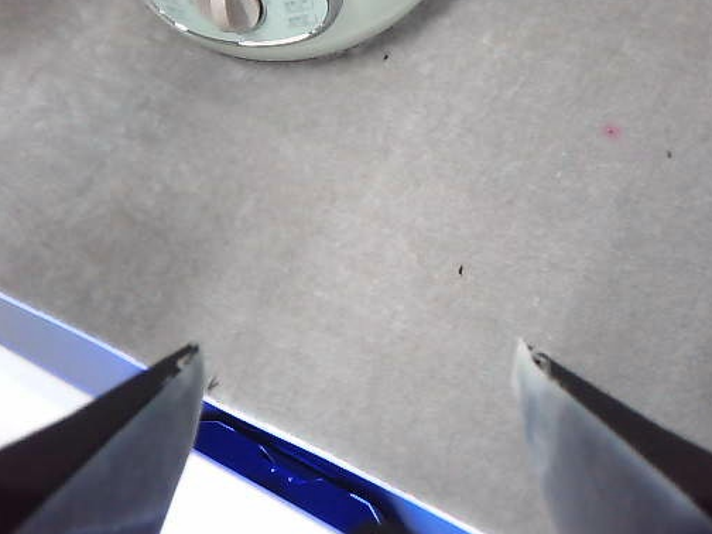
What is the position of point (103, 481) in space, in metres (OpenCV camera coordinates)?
(-0.035, 0.029, 0.090)

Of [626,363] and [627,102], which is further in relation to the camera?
[627,102]

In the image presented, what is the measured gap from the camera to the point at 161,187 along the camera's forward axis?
0.43 meters

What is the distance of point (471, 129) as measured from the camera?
16.14 inches

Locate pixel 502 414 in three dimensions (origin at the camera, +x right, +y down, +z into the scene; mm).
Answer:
(80, 81, 352)

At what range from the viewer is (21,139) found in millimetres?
452

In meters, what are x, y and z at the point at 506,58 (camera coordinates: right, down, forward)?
(0.102, -0.141, 0.423)

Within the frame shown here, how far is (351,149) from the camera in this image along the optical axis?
1.369 ft

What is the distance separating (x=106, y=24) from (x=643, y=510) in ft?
1.63

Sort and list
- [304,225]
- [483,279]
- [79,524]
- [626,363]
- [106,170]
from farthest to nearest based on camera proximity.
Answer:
[106,170]
[304,225]
[483,279]
[626,363]
[79,524]

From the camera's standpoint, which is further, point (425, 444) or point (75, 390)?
point (75, 390)

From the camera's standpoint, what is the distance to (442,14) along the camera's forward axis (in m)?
0.44

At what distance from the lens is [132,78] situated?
457 mm

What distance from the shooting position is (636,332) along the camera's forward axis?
0.36m

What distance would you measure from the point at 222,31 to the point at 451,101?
152mm

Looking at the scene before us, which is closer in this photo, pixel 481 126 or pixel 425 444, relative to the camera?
pixel 425 444

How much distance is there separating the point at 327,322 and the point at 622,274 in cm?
17.4

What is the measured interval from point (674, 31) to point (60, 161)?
1.388 ft

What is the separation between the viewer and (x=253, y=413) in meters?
0.37

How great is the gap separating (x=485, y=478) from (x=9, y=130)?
0.39 meters

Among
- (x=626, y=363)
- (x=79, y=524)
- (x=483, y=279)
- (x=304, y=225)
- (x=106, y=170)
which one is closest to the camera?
(x=79, y=524)

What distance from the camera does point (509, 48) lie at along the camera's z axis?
425mm

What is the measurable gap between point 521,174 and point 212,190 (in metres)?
0.20
